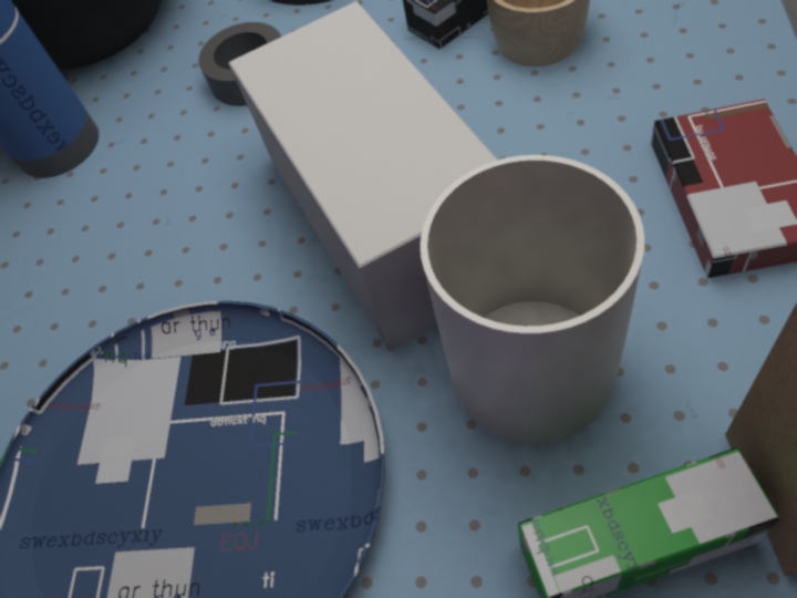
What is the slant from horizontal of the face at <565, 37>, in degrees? 84
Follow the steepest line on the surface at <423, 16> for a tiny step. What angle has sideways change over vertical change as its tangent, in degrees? 0
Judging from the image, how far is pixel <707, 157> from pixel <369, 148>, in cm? 15.5
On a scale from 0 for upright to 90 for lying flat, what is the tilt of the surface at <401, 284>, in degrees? 0
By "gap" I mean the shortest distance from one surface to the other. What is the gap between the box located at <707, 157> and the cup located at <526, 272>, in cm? 5.2
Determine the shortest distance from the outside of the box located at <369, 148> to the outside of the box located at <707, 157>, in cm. 7.6
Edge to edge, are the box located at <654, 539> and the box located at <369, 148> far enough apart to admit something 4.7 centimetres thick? Yes.
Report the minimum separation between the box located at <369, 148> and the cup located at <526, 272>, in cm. 0.5
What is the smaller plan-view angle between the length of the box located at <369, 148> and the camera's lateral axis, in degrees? 62
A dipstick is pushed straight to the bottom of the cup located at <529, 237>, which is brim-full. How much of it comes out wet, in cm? 8.9
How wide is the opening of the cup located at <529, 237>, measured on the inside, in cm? 6.5
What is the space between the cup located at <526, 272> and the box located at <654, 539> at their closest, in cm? 3.2
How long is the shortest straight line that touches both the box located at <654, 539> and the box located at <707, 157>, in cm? 8.8
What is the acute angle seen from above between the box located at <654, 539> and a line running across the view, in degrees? 16
